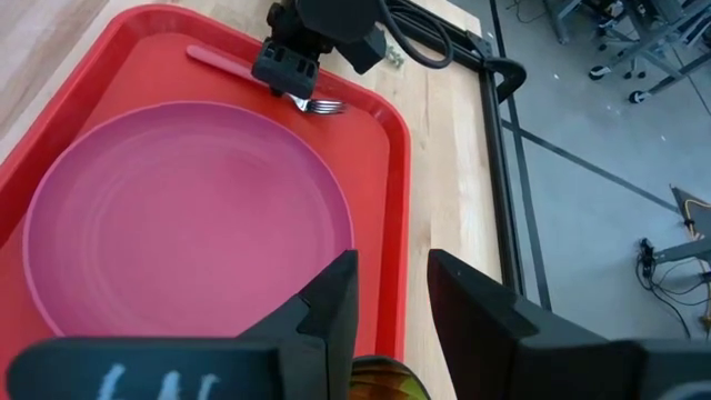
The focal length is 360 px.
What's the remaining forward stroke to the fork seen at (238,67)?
Still 0.344 metres.
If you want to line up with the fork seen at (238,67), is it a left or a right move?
Hmm, left.
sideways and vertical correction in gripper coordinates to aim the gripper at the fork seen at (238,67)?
Shift 0.148 metres left and 0.056 metres up.
